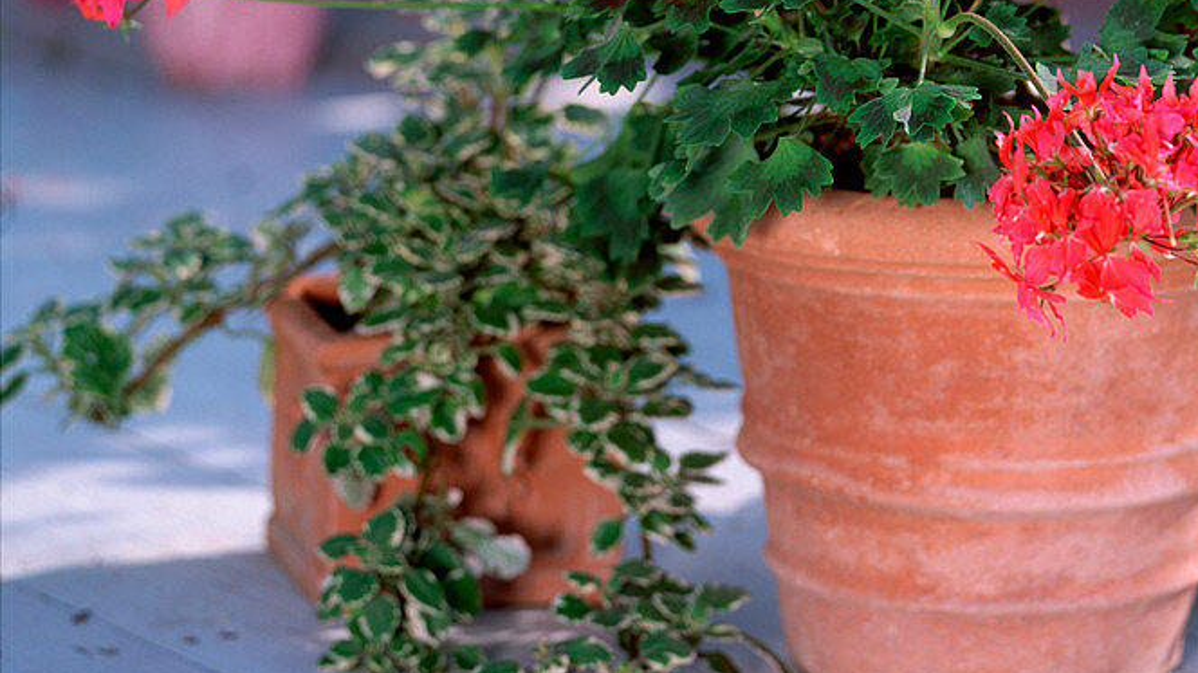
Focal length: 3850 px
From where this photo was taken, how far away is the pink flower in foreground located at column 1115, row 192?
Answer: 1.83 m.
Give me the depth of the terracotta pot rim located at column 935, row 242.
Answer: 2.08 m.
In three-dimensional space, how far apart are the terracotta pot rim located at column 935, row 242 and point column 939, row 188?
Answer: 0.06 m.
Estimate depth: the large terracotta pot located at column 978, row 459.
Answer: 2.12 m.
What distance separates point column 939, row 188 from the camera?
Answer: 2.03 m.
